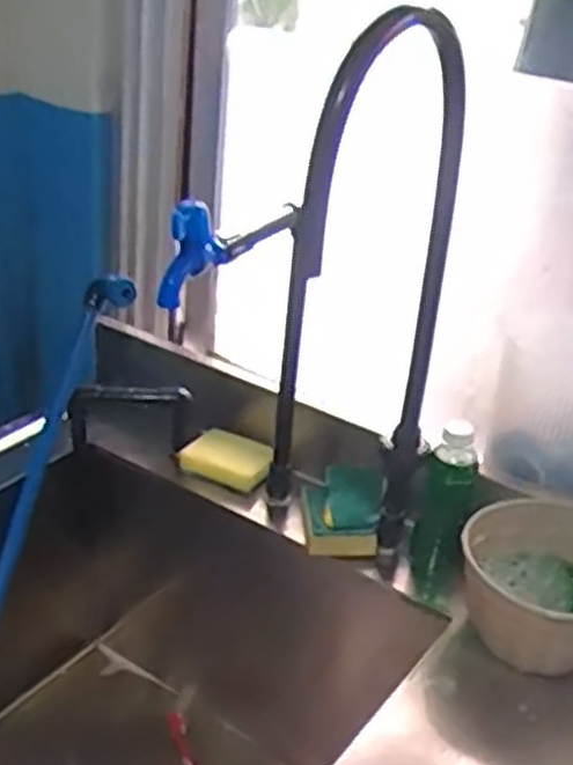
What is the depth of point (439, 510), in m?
0.88
